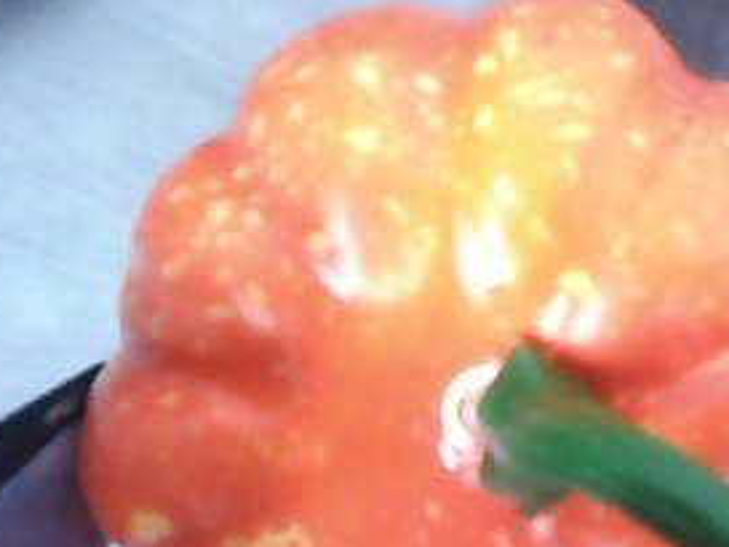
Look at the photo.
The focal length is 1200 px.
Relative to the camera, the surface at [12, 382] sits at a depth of 21 centimetres.
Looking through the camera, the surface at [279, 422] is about 10 centimetres away.
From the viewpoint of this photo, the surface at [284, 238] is 10 centimetres away.
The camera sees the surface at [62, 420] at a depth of 12 centimetres.
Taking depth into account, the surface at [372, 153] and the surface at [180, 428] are 3 centimetres apart.
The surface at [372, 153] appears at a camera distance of 10 centimetres.
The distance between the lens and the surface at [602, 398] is 10 centimetres.
